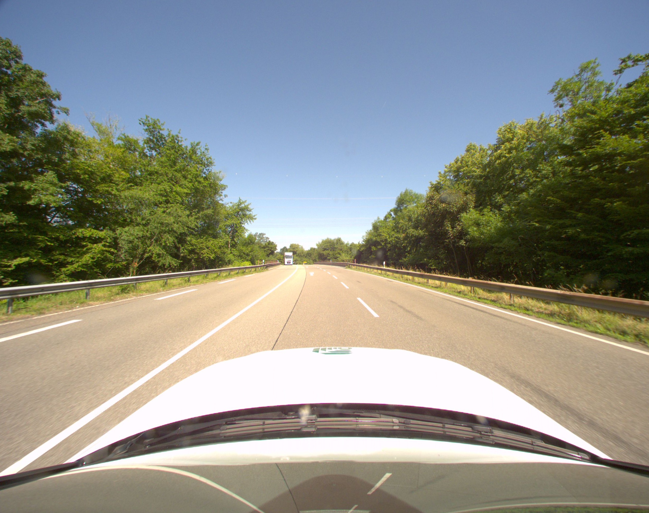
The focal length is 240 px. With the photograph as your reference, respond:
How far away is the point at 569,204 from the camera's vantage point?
32.3 ft

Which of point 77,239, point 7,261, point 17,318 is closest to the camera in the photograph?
point 17,318

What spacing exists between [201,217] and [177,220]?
506 cm

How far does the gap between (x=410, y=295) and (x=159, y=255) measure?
20.5 m

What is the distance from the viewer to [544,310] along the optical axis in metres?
6.57

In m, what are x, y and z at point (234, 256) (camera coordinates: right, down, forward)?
(-16.39, 0.28, 42.11)

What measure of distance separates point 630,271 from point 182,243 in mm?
26900

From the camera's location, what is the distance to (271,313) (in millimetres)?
6595

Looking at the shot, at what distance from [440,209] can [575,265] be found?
9.64 meters

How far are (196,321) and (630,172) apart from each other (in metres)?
13.9

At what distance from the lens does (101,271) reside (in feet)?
59.6

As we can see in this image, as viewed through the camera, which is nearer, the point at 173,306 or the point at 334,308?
the point at 334,308

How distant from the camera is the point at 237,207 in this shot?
1680 inches

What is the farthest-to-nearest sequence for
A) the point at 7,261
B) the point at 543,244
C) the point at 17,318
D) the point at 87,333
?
the point at 7,261 > the point at 543,244 > the point at 17,318 > the point at 87,333

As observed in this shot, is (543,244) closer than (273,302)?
No

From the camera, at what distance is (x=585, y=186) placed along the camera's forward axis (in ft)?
27.3

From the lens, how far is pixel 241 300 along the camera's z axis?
8870 millimetres

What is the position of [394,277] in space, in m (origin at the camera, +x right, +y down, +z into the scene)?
(4.66, 1.57, 17.32)

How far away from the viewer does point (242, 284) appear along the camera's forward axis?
14.4 meters

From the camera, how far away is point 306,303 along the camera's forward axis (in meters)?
8.15

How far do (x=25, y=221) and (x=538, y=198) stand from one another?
2626 cm

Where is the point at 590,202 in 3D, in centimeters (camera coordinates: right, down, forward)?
(874, -174, 812)

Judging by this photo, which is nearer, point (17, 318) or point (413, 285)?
point (17, 318)
